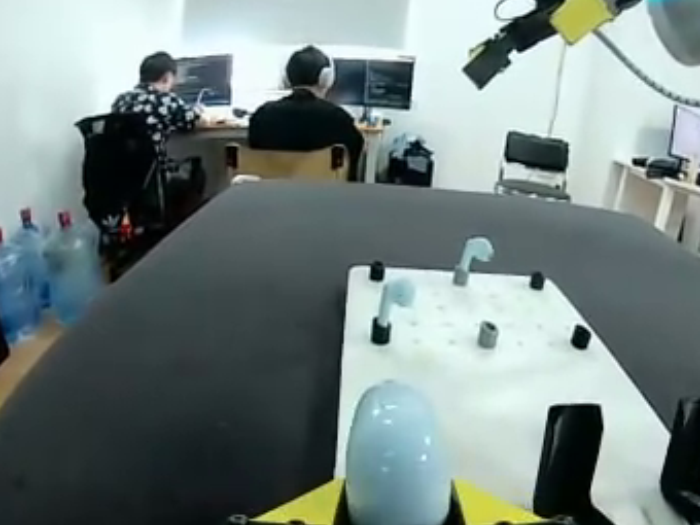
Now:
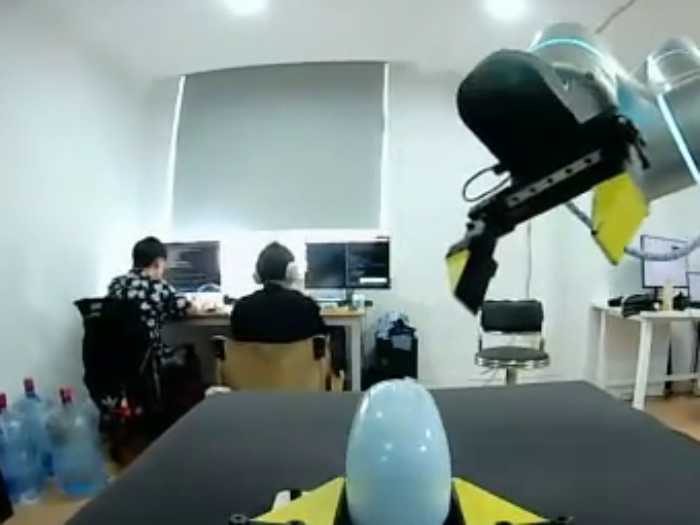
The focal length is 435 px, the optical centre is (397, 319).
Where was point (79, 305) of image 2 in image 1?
[80, 125]
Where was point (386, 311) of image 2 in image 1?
[403, 132]
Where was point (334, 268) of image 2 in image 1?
[352, 85]
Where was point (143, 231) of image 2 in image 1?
[152, 46]
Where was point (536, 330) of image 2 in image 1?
[559, 170]
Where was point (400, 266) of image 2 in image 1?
[423, 89]
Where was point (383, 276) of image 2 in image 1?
[405, 97]
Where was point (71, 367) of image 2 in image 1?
[70, 189]
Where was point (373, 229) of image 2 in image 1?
[397, 49]
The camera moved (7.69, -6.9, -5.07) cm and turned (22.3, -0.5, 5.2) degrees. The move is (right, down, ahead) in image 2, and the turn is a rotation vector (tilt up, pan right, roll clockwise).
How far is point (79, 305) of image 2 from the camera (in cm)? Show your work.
Match in image 1: (80, 125)
Lens distortion: too large to triangulate
Depth by eye: about 171.4 cm
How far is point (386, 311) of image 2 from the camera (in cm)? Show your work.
Match in image 1: (403, 132)
Lens distortion: too large to triangulate
Depth by eye: about 291.4 cm
